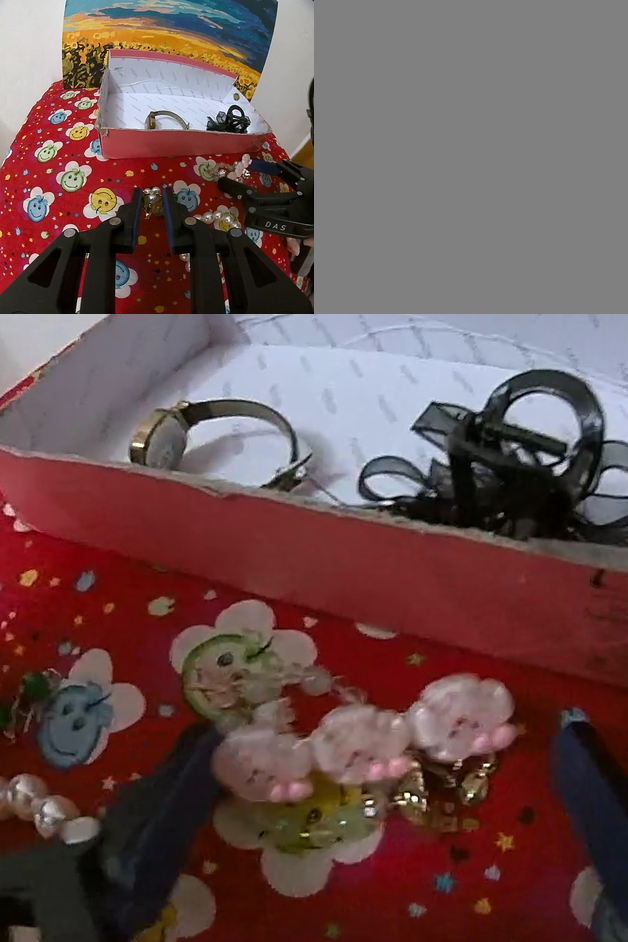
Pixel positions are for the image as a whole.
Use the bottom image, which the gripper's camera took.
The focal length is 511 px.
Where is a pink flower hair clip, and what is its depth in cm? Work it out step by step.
Pixel: (361, 747)
Edges: (311, 745), (412, 745)
Apparent span = 412 − 311 = 101 px
True span ≈ 2.2 cm
Distance from the camera = focal length × true span / apparent span = 511 × 2.2 / 101 = 11.1 cm
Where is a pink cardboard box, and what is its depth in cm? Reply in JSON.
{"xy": [468, 589], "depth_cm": 11.1}
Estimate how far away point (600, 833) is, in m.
0.08
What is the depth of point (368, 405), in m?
0.21
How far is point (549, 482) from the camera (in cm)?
10.9
